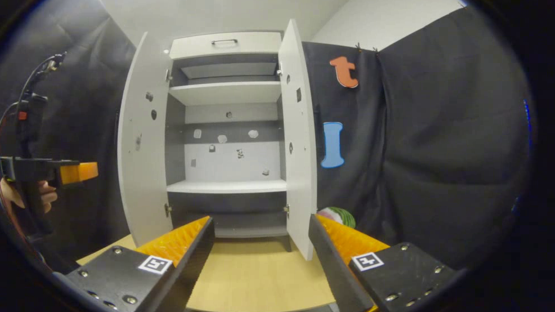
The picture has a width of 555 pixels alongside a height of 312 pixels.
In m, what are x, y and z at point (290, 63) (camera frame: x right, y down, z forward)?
(0.049, -0.330, 0.505)

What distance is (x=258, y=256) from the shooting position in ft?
2.302

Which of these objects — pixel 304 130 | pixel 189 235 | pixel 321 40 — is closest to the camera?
pixel 189 235

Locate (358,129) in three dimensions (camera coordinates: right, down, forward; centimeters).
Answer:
(53.4, -18.3, 108.1)

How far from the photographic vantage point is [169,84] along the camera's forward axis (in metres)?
0.601

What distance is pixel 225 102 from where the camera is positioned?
85.9cm

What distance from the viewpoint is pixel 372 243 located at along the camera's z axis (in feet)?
0.309

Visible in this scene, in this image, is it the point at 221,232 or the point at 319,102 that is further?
the point at 319,102

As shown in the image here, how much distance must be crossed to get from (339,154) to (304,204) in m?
0.700

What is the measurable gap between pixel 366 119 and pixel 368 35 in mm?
1070

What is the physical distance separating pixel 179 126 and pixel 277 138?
0.518 metres

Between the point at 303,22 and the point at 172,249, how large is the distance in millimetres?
2842

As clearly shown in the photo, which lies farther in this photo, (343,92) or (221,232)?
(343,92)

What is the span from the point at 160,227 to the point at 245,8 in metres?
2.506

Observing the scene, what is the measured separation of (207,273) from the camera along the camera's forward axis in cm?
52.5

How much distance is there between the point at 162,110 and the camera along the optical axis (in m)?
0.580

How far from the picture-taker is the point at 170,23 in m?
1.354

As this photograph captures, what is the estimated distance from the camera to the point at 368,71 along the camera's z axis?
41.59 inches

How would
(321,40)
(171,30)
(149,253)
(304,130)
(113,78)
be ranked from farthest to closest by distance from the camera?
(321,40) > (171,30) > (113,78) > (304,130) > (149,253)

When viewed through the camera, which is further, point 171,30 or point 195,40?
point 171,30

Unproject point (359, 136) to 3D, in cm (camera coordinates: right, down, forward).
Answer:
(53.9, -13.3, 108.0)

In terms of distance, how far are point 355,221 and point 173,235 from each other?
1.322 m

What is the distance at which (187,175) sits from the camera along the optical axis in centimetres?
87.6
